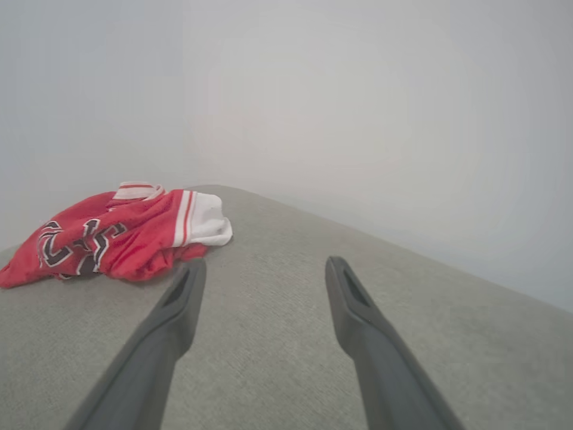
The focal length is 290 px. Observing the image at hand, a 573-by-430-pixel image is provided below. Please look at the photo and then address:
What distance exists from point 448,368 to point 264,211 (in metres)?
0.307

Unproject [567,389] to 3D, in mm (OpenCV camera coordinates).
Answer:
(224, 138, 241)

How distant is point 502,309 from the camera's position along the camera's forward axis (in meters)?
0.320

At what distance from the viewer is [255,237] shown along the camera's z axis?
39.9cm

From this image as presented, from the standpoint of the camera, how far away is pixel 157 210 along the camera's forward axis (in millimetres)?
347

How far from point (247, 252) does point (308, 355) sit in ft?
0.509

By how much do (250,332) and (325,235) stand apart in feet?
0.643

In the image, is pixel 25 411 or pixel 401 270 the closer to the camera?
pixel 25 411

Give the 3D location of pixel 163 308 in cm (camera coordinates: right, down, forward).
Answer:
(-3.5, 2.7, 8.2)

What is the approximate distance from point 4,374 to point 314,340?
0.874 ft

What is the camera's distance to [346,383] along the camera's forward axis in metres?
0.227

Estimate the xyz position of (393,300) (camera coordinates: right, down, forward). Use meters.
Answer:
(0.109, 0.088, 0.314)

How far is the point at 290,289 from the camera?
1.022ft

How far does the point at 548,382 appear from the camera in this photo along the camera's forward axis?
0.806 ft

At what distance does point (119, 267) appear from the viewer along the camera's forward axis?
0.299 m

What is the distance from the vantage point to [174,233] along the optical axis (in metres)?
0.343

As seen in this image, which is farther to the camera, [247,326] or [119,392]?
[247,326]

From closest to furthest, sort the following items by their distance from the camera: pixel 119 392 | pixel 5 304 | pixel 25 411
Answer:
1. pixel 119 392
2. pixel 25 411
3. pixel 5 304

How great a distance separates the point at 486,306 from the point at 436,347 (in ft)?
0.332

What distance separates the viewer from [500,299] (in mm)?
336

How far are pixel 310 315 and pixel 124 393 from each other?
0.237 metres

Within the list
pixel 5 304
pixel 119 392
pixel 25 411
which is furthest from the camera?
pixel 5 304

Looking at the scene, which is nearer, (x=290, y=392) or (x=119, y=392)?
(x=119, y=392)
